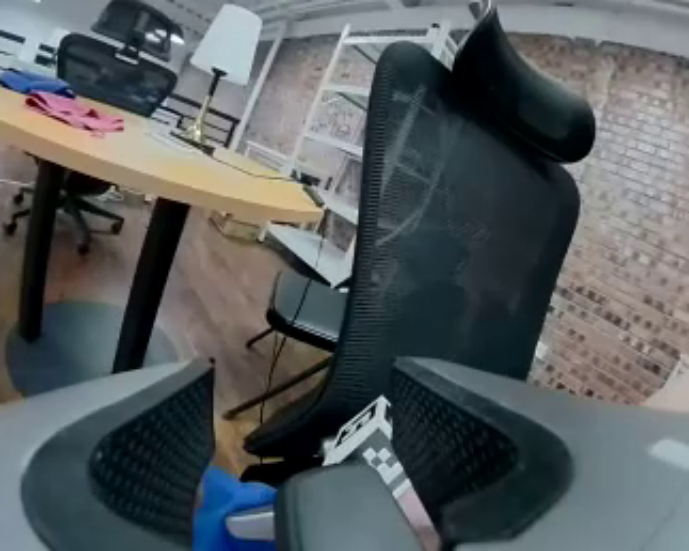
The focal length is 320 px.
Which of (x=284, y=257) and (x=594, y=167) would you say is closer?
(x=594, y=167)

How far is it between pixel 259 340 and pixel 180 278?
0.555 m

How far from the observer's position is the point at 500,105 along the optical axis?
395mm

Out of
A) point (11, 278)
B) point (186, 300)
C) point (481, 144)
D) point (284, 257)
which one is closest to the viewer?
point (481, 144)

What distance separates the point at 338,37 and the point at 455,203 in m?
3.744

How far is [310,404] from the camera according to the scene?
0.352 metres

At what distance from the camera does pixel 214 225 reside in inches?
96.82

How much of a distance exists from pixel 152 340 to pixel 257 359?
42.0 centimetres

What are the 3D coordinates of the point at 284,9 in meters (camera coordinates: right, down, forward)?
(-0.686, -3.395, 3.204)

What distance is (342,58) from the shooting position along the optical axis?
2.969 m

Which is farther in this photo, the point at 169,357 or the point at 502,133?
the point at 169,357

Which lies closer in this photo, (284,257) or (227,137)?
(284,257)

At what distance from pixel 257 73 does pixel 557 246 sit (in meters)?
4.755

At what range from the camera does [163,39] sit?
3.016ft

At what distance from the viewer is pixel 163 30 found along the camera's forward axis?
89.6 cm

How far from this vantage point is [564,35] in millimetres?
1641

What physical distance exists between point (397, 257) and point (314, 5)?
391.4 cm

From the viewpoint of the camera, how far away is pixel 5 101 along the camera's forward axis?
28.7cm

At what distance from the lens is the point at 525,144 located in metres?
0.456

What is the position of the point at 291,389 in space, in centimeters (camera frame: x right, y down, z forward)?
(-19.7, 44.8, 123.9)

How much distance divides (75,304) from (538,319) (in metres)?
1.386

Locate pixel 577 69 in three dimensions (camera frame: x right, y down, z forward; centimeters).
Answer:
(158.3, -124.5, 163.2)

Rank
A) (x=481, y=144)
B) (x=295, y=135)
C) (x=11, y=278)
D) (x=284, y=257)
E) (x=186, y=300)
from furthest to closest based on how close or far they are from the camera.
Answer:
(x=295, y=135), (x=284, y=257), (x=186, y=300), (x=11, y=278), (x=481, y=144)
